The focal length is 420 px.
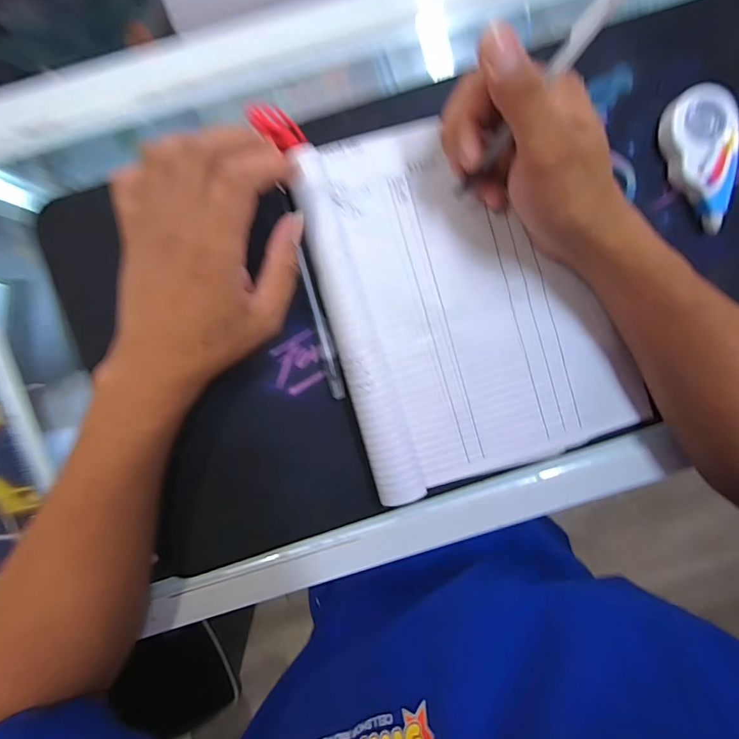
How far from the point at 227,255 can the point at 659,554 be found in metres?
1.612

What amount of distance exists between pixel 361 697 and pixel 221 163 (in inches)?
11.34

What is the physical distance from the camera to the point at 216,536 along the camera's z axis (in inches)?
12.72

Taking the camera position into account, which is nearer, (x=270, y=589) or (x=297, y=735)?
(x=297, y=735)

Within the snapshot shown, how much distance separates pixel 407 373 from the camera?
12.10 inches

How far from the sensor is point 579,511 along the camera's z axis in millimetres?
1524

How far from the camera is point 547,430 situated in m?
0.316

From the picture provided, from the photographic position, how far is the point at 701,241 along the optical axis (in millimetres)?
319

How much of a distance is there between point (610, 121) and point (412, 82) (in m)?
0.146

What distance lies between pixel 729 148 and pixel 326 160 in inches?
10.83

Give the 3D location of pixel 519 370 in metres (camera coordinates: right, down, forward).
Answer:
(0.109, 0.000, 0.309)

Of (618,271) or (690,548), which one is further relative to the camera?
(690,548)

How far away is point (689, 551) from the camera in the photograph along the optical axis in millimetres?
1250

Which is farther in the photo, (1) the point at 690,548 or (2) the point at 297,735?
(1) the point at 690,548

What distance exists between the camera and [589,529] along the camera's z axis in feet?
4.958

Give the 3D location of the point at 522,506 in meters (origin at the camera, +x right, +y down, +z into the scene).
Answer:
(0.119, 0.107, 0.332)

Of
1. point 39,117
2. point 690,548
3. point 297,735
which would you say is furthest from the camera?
point 690,548

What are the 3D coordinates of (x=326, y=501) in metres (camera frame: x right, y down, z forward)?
(-0.033, 0.100, 0.320)

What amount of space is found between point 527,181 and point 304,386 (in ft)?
0.649

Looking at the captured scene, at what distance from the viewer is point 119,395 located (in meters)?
0.245

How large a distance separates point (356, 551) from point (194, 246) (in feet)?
0.813

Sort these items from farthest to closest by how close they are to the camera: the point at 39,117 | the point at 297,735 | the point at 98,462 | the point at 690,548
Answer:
the point at 690,548, the point at 39,117, the point at 98,462, the point at 297,735

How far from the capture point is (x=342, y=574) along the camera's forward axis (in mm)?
328
